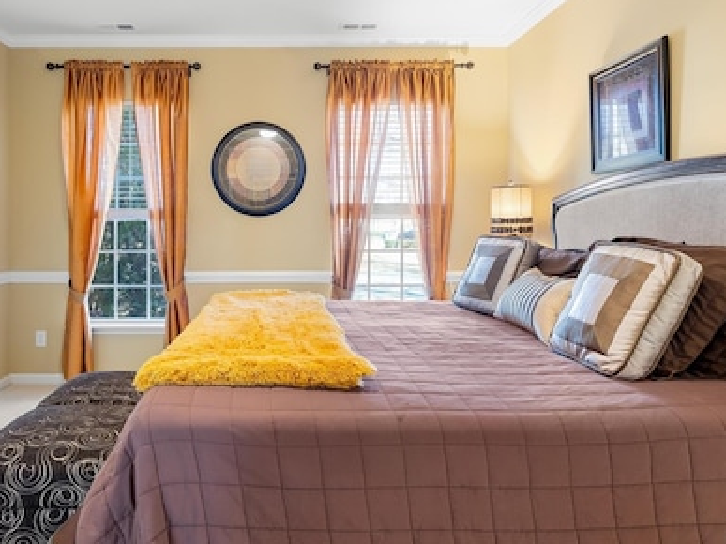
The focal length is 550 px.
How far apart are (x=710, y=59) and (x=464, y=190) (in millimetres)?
2124

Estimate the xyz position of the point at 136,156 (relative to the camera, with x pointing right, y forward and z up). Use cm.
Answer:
(-178, 408, 90)

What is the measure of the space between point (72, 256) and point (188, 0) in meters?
2.05

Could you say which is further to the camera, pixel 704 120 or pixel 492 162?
pixel 492 162

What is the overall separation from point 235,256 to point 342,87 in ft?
5.02

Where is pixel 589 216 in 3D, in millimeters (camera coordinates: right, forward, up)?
(1214, 3046, 308)

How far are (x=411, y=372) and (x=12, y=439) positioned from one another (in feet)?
4.50

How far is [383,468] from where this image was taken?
1210 millimetres

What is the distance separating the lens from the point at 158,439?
3.87ft

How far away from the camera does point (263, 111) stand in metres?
4.09

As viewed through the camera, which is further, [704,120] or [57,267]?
[57,267]

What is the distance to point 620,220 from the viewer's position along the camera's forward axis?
2752 mm

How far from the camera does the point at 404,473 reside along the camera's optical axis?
1.21 m

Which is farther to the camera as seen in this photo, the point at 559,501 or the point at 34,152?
the point at 34,152

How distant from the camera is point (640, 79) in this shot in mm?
2724

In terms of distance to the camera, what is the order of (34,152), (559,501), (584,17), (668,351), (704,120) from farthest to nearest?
(34,152) → (584,17) → (704,120) → (668,351) → (559,501)

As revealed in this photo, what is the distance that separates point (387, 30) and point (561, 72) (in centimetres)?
128

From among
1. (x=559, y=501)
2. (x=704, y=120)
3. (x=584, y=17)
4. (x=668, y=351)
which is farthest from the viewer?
(x=584, y=17)

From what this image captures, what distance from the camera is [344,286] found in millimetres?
4152

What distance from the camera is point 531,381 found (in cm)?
158

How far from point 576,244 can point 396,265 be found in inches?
58.9

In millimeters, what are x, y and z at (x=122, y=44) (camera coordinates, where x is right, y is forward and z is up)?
(-1840, 3940, 1747)

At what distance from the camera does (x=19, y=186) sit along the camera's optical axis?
398 cm
